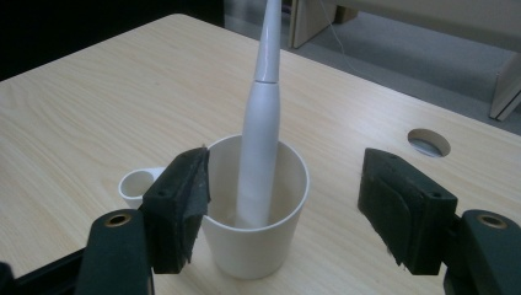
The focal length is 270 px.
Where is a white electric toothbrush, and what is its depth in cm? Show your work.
Pixel: (259, 143)
Endpoints: (245, 112), (280, 116)
Apparent size = sqrt((280 - 245)**2 + (116 - 112)**2) = 35 px
Real size ~ 2.2 cm
Distance = focal length * real size / apparent size = 270 * 2.2 / 35 = 17.0 cm
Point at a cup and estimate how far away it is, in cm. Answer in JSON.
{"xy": [250, 251], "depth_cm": 16.9}
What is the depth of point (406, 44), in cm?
215.7
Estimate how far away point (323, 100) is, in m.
0.395
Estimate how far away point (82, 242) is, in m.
0.236
